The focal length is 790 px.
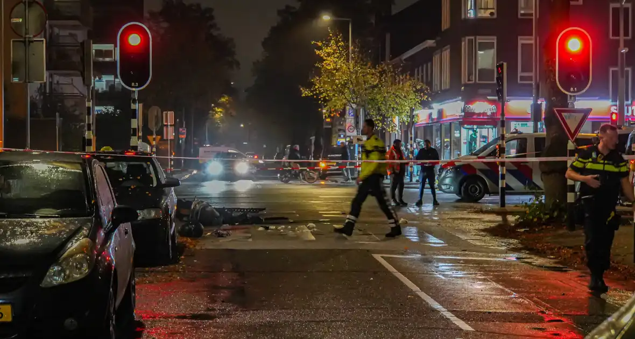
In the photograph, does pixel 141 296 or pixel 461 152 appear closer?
pixel 141 296

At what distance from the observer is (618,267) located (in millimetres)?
10367

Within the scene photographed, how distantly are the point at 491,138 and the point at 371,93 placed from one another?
653cm

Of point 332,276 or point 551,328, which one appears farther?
point 332,276

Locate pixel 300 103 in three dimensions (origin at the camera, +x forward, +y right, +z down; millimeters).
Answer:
(64438, -1429, -5388)

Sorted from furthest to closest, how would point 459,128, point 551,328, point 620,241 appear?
point 459,128 > point 620,241 > point 551,328

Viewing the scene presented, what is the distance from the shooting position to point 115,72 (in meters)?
62.9

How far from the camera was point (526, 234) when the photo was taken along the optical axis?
14.0 metres

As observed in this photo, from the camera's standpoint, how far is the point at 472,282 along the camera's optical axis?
9102 millimetres

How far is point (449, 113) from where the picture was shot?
41281 mm

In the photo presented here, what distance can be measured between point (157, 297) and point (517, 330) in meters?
3.60

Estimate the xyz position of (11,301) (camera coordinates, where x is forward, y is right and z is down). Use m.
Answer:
(4.97, -1.93, 0.83)

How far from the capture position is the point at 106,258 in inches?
220

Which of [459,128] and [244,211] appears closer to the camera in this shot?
[244,211]

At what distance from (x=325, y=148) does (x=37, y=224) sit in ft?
153

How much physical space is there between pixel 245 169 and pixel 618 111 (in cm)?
1626

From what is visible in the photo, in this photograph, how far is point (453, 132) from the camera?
136 feet

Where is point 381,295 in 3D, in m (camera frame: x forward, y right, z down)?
(8.19, 0.66, 1.31)

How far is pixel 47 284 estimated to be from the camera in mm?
5078

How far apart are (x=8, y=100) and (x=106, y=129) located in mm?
19344

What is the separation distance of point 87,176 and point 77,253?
4.13 feet

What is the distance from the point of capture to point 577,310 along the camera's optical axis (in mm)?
7664

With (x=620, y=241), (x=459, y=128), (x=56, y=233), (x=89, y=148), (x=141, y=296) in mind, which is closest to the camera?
(x=56, y=233)
